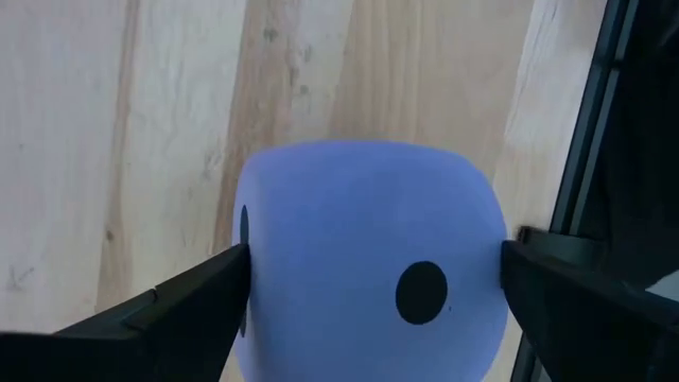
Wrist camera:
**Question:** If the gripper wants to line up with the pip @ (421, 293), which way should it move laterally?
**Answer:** Right

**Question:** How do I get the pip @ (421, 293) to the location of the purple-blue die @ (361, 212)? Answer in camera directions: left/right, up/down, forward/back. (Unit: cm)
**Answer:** 1.7 cm left; 2.3 cm up; 0.3 cm back

